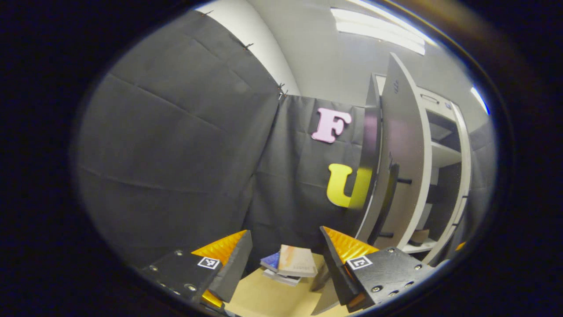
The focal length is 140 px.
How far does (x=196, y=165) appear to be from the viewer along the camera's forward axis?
55.3cm

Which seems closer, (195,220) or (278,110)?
(195,220)

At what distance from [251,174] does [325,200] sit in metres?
0.521

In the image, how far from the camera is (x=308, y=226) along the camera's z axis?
76.4 cm

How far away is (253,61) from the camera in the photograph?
0.708 meters

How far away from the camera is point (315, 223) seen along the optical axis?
764 mm

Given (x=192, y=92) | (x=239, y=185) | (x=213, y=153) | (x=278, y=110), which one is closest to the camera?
(x=192, y=92)

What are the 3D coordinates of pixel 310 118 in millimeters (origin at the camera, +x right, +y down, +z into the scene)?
(219, -361, 1019)

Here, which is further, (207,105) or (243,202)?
(243,202)

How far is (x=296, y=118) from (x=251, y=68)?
547mm

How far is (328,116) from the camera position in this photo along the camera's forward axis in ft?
3.297

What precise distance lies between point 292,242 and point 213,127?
870 mm

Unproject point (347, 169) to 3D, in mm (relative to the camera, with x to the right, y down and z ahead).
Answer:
(423, 69, 830)

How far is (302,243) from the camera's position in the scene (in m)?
0.729

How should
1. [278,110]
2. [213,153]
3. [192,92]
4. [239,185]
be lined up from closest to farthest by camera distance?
1. [192,92]
2. [213,153]
3. [239,185]
4. [278,110]

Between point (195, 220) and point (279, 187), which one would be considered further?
point (279, 187)

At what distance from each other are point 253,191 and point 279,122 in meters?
0.609

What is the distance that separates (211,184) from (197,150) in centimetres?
21.7

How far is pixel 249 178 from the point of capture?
920 mm

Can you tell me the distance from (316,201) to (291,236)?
299mm

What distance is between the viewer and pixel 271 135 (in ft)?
3.344

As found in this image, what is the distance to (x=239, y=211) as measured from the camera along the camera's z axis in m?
0.855

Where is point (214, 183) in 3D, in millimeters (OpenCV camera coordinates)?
(-350, 140, 668)
